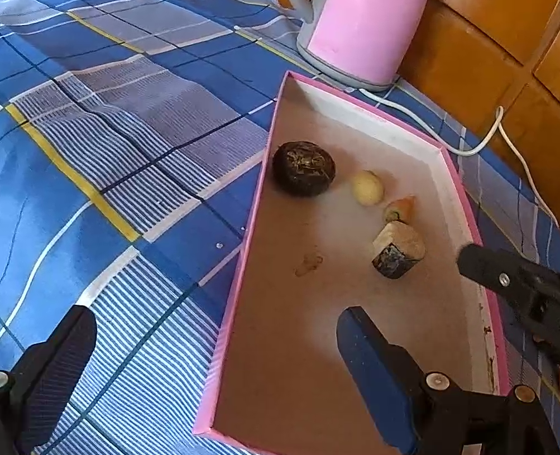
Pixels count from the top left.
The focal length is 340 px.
Point 151,94 is how far from the camera? 24.8 cm.
Point 349,212 from point 195,103, distance? 14.9 cm.
Camera distance of point 491,58? 43.3 cm.
Compare the depth of point 393,12 and point 195,103; which is closer to the camera? Point 195,103.
Camera distance of point 349,212? 24.3 cm.
Is point 205,425 located more distant from the camera compared to point 104,30? (Y/N) N.
